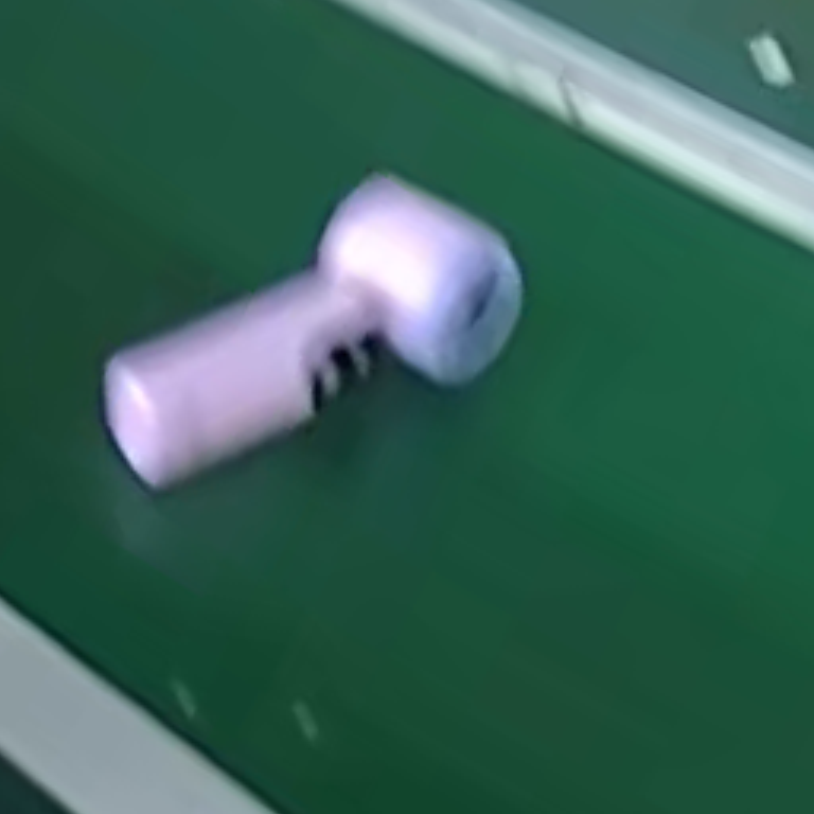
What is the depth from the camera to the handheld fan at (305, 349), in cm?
68.4
